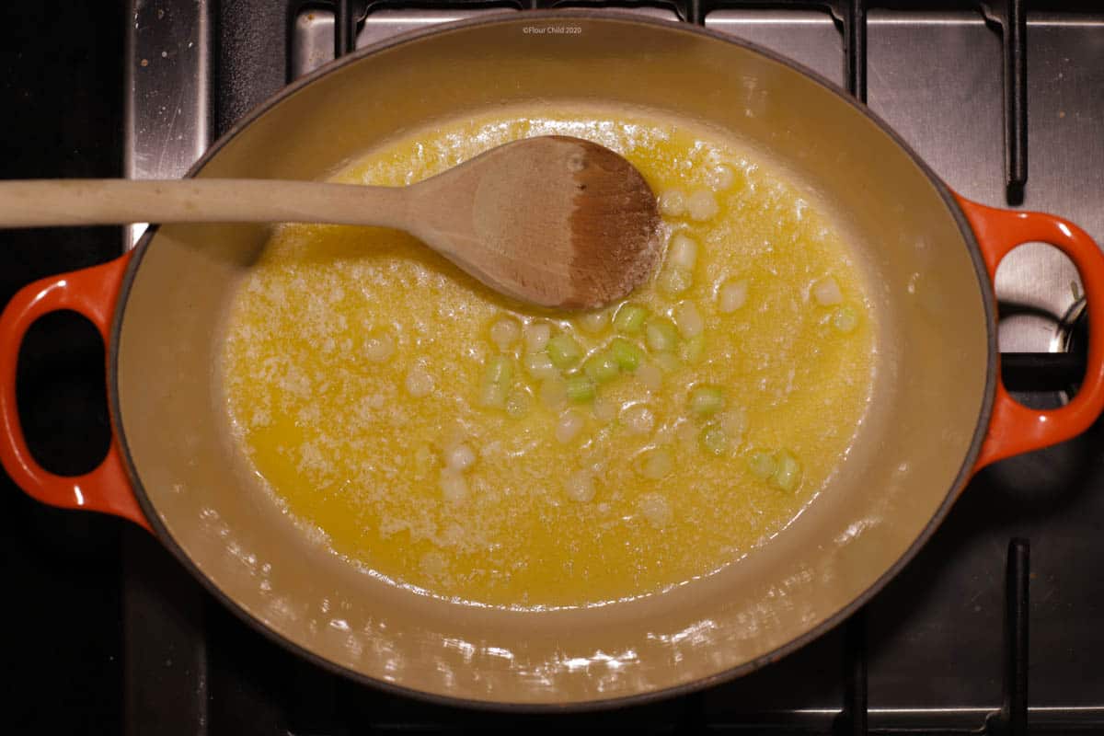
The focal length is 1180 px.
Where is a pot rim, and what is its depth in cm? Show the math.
Location: (637, 696)
Endpoints: (114, 405), (994, 352)
Span in pixels = √((994 - 114)² + (405 - 352)²) = 882 px
Physical span ≈ 29.3 cm
Depth = focal length × physical span / span in pixels = 1180 × 29.3 / 882 = 39.2 cm
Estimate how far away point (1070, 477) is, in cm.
43.4
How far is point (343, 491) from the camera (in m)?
0.451
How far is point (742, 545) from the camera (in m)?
0.451
